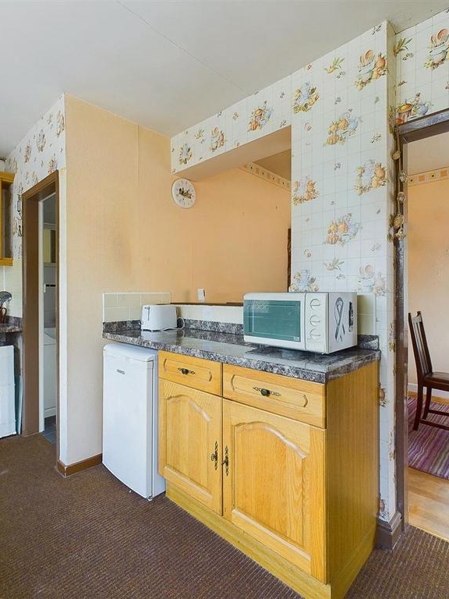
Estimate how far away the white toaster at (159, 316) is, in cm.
224.6
